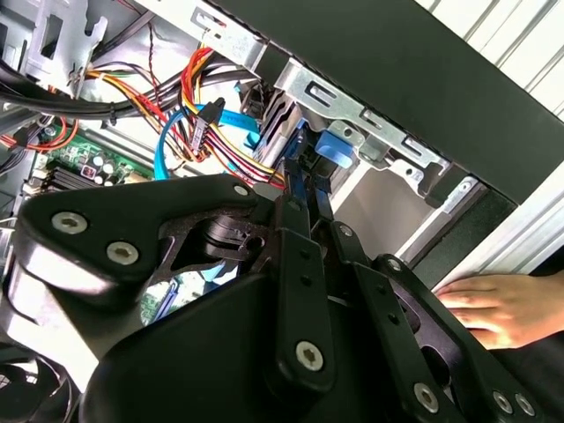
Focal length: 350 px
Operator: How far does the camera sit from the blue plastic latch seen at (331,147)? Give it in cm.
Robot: About 15.2 centimetres.
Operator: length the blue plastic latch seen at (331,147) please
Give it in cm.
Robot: About 1.7 centimetres.
